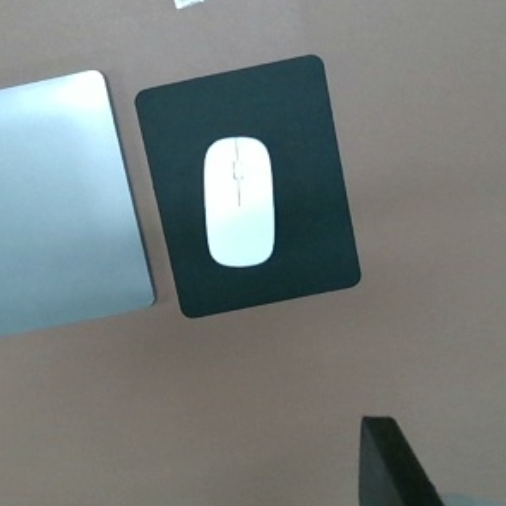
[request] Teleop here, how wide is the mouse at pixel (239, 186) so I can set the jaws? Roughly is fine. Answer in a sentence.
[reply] For the mouse at pixel (239, 186), the width is 6 cm.
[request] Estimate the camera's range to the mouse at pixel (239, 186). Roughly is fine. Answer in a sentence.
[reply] The distance from the camera to the mouse at pixel (239, 186) is 57 cm.
